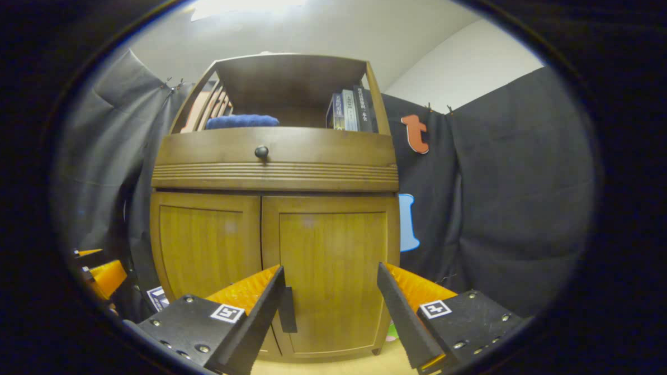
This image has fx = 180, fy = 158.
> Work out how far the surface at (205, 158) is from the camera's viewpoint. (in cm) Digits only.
27.8
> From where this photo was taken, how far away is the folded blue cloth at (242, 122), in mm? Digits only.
342
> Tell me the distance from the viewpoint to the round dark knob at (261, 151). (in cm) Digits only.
29.3
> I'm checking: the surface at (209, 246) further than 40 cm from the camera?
No.
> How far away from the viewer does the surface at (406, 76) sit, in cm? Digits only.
162.0
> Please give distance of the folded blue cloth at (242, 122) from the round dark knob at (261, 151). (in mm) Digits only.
132
